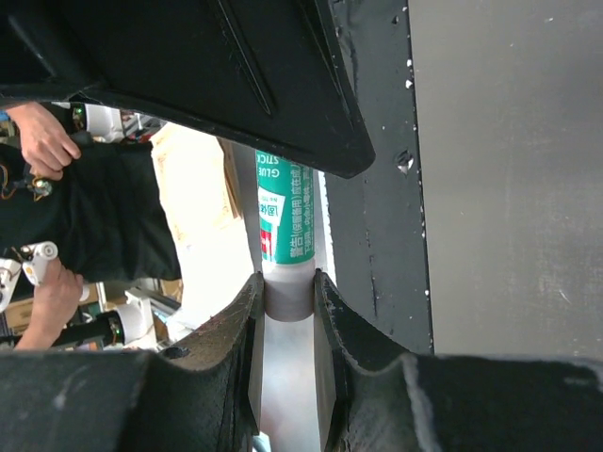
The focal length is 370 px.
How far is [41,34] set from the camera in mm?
75

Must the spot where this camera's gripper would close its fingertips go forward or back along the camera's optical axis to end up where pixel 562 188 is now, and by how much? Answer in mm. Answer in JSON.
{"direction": "forward", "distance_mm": 94}

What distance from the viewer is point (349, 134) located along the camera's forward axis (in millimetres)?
111

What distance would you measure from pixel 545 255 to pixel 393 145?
0.501 feet

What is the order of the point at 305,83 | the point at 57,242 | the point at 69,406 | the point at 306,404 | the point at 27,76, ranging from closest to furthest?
the point at 69,406 < the point at 27,76 < the point at 305,83 < the point at 306,404 < the point at 57,242

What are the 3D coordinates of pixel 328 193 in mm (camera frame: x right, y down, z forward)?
(30, -40, 410)

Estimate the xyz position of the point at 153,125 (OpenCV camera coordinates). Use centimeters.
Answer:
(-31.1, -21.7, 77.1)

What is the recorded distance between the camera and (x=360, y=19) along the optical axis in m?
0.341

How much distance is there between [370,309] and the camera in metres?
0.390

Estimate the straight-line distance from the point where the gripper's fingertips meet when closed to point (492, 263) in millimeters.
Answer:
207

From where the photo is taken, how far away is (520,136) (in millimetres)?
258

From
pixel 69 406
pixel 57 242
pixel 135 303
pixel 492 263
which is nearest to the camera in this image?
pixel 69 406

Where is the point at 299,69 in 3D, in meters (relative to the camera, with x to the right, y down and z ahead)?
(-0.001, -0.043, 0.100)

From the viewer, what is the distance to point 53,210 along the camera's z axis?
813 mm

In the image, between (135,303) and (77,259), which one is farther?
(135,303)

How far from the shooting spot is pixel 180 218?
673 millimetres

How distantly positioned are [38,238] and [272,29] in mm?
904

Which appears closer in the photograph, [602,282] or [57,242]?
[602,282]

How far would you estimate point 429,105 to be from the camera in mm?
308

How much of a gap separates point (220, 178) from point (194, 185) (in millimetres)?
119

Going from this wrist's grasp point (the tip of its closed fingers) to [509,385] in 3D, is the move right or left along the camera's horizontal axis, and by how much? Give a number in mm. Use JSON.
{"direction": "right", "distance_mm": 22}

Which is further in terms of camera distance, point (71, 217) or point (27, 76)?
point (71, 217)

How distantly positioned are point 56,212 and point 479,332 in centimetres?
87.4

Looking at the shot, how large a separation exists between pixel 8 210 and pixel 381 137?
0.804 metres

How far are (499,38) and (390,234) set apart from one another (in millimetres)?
180

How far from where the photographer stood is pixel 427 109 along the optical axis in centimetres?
30.9

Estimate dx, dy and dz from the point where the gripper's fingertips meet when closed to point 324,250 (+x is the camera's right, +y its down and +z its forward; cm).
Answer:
(3.1, 0.5, 28.2)
